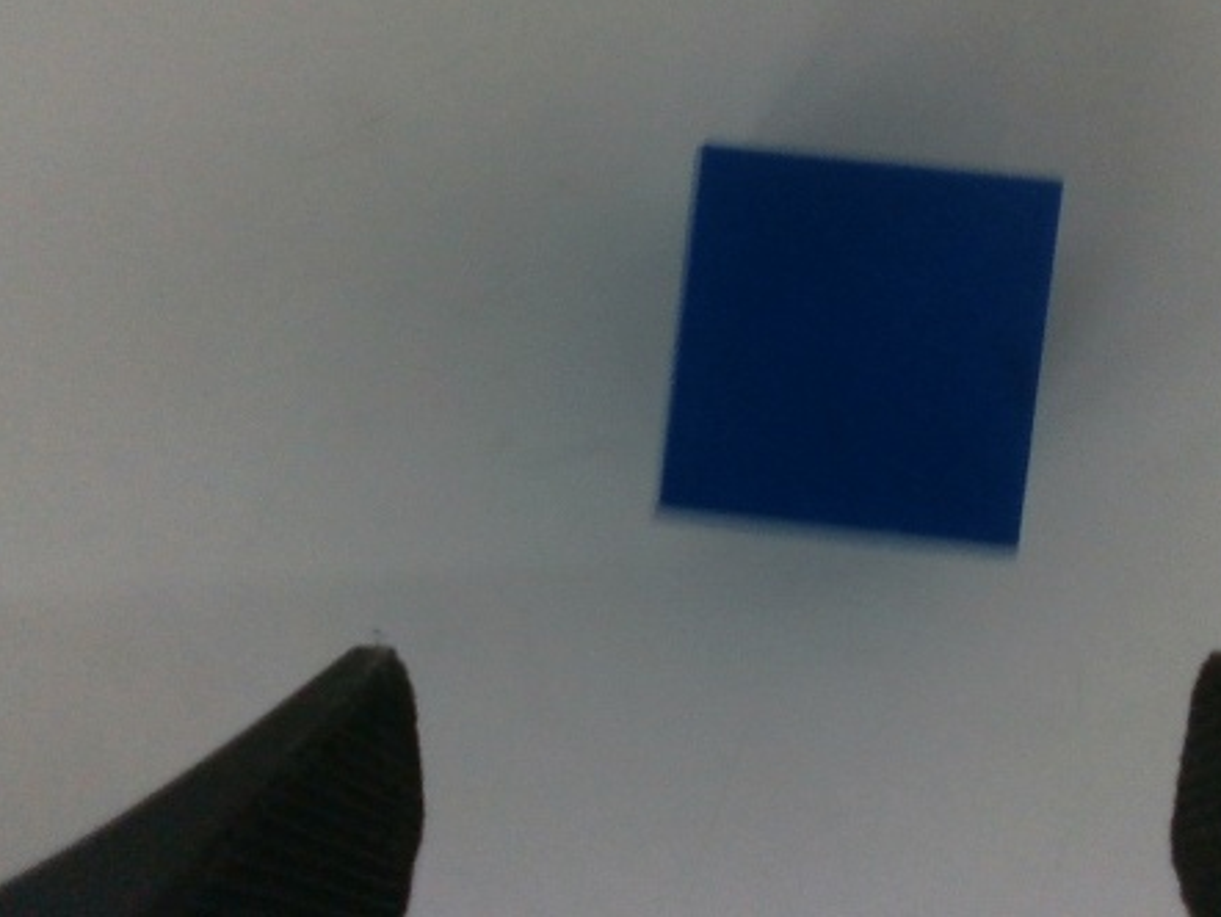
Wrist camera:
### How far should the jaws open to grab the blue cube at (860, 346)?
around 49 millimeters

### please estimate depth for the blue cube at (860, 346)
around 166 millimeters

